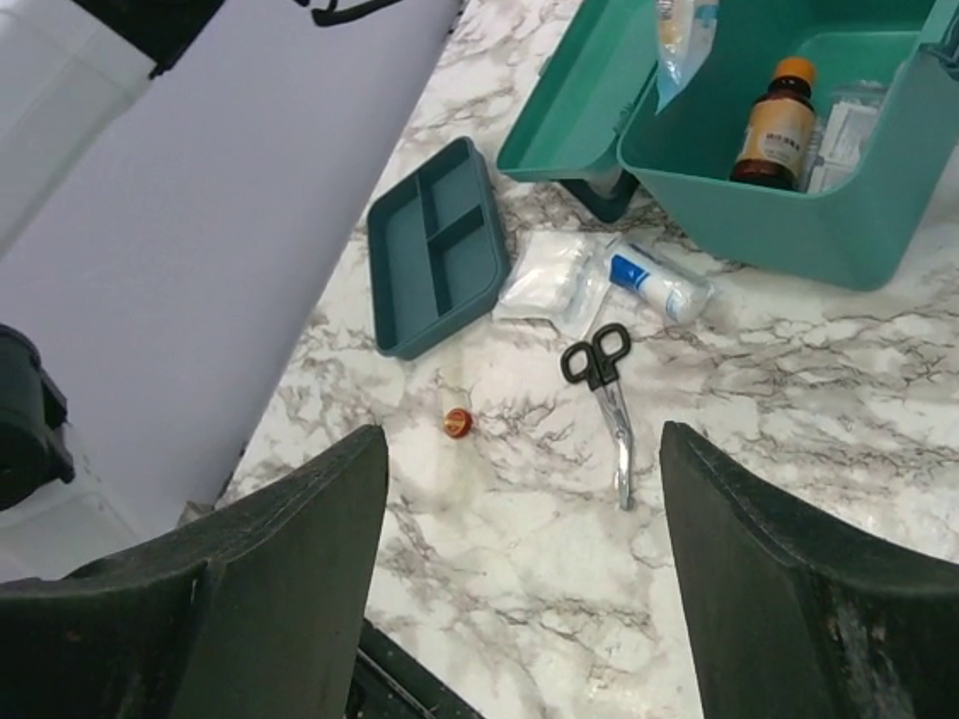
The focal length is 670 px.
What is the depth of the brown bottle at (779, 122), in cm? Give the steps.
Real size ≈ 4.4 cm
Endpoints: (749, 113), (812, 133)
Size in pixels = √((812 − 749)² + (133 − 113)²) = 66 px
Depth = focal length × real size ÷ size in pixels = 670 × 4.4 ÷ 66 = 44.7 cm
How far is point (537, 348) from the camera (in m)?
0.57
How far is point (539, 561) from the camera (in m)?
0.49
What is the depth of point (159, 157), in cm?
69.1
